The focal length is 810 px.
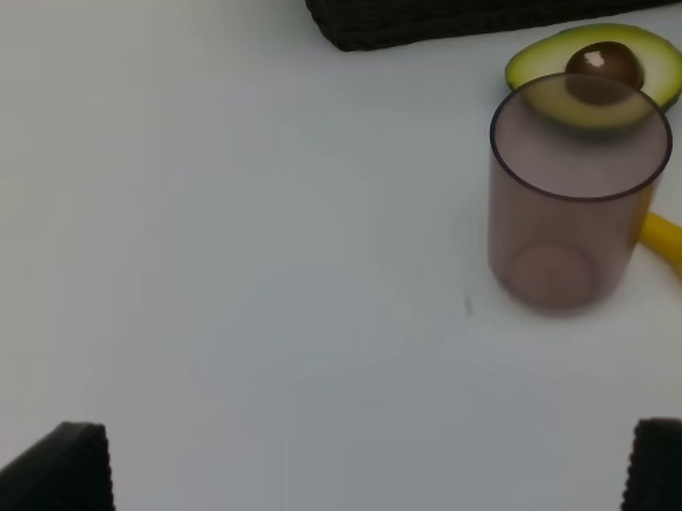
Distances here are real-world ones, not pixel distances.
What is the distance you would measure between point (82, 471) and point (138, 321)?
0.29 meters

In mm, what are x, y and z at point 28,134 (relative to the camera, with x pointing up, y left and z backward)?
(67, 173, -454)

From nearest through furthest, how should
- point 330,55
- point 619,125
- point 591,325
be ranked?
point 619,125 < point 591,325 < point 330,55

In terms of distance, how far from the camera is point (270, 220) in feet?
1.35

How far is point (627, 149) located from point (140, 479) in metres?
0.24

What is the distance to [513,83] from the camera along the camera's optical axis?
437mm

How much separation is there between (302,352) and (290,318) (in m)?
0.02

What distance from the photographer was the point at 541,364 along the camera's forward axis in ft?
1.18

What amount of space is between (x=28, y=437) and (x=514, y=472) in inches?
8.03

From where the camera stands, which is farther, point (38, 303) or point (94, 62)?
point (94, 62)

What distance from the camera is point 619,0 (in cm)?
48.0

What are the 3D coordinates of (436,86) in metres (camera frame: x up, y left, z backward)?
(0.096, -0.054, -0.461)

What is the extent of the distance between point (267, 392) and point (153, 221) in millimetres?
115

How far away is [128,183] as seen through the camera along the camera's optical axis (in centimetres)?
43.1

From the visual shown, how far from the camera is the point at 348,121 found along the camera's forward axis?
44.8 centimetres

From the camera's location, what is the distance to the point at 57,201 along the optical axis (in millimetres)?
426

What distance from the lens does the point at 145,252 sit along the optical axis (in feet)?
1.33

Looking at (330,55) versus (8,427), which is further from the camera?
(330,55)

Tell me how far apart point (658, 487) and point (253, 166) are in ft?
1.14

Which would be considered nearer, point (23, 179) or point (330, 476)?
point (330, 476)

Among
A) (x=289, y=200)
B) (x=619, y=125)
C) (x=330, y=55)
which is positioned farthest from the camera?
(x=330, y=55)

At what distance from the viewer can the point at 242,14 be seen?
50.3 centimetres

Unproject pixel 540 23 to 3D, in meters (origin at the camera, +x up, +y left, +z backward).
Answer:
(0.137, -0.118, -0.483)
